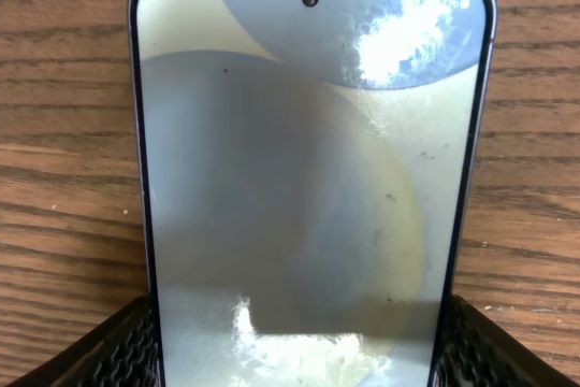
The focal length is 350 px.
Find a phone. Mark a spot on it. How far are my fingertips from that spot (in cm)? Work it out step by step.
Where the fingertips would meet: pixel (279, 317), depth ≈ 9.5 cm
Phone: pixel (309, 97), depth ≈ 7.7 cm
Ahead = object depth - fingertip depth = 7.7 - 9.5 = -1.8 cm
Right of the fingertips ≈ 0.7 cm
Down from the fingertips ≈ -5.5 cm
Straight-line distance = sqrt(ahead^2 + right^2 + down^2) = sqrt((-1.8)^2 + 0.7^2 + (-5.5)^2) = 5.8 cm
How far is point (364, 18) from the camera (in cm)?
7.3
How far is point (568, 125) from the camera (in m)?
0.084
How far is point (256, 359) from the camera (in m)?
0.096
